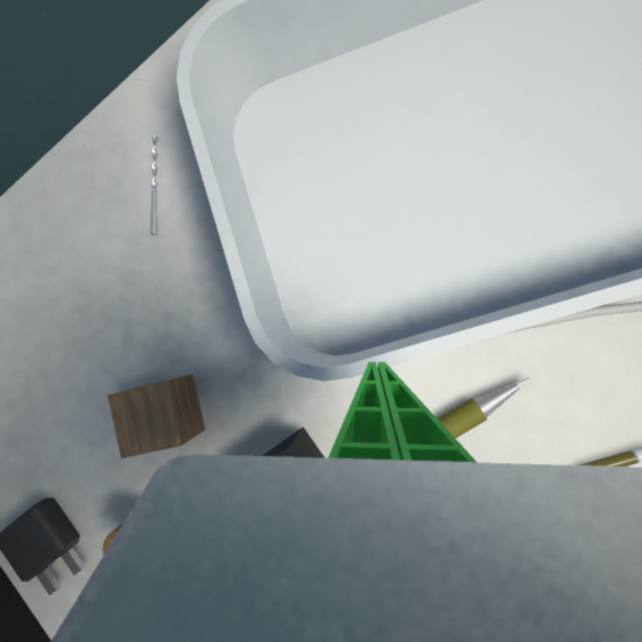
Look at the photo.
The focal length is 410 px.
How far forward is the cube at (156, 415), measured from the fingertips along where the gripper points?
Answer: ~6.3 cm
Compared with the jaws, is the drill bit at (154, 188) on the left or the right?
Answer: left
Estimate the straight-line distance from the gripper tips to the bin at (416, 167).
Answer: ~15.1 cm
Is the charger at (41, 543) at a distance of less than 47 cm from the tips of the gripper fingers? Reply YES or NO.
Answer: YES
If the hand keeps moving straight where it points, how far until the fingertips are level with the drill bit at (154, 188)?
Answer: ~14.1 cm
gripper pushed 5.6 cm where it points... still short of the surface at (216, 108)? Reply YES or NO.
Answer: YES
